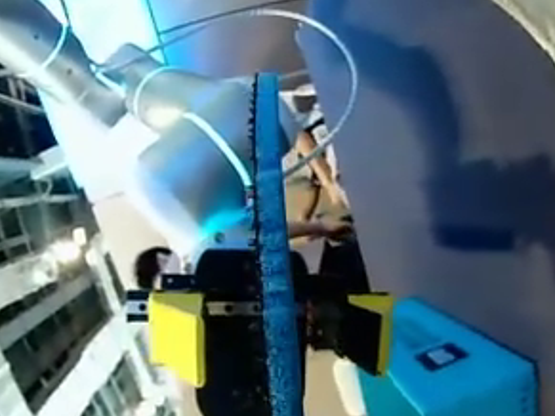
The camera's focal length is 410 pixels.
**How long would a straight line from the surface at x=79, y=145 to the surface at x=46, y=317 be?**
Close to 4.07 m.

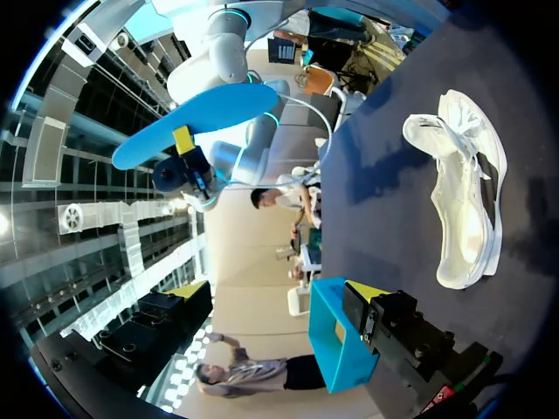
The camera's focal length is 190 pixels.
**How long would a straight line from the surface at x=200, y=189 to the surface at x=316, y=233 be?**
Close to 1.98 m.

